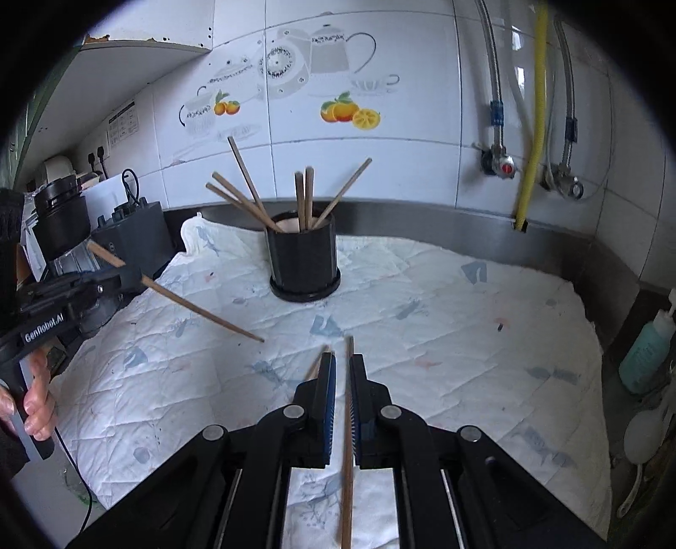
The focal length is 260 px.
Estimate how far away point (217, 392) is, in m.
0.250
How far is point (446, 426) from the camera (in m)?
0.208
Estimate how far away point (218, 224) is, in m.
0.500
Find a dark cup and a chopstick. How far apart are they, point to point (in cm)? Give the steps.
Dark cup: at (306, 273), depth ~ 36.3 cm
Chopstick: at (325, 214), depth ~ 37.9 cm
Difference in the image plane ~ 9.4 cm
Depth difference = 37.9 - 36.3 = 1.6 cm
Straight-line distance = sqrt(difference in the image plane**2 + depth difference**2) = sqrt(9.4**2 + 1.6**2) = 9.5 cm
